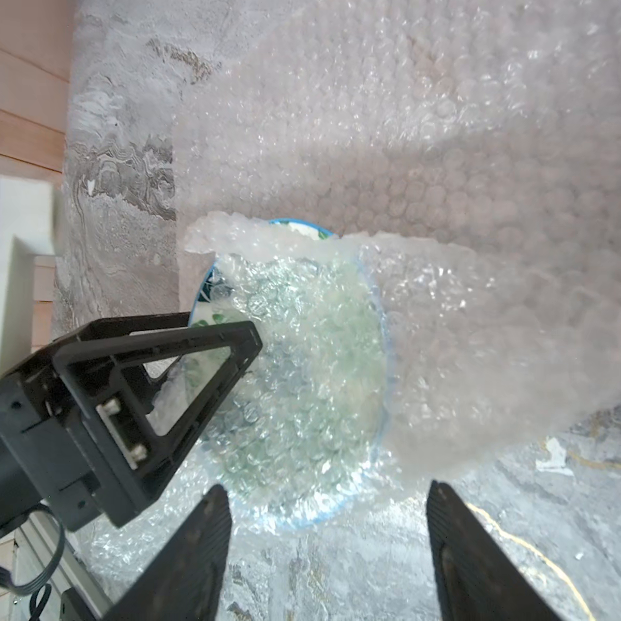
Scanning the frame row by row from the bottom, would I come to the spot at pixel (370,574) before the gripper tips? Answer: yes
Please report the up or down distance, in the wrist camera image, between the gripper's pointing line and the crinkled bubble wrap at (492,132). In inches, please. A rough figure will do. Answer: up by 3 inches
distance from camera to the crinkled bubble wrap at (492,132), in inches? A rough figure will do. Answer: 6 inches
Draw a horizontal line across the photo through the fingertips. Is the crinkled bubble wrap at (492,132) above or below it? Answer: above
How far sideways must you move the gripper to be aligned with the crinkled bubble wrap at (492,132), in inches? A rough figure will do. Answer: right by 3 inches
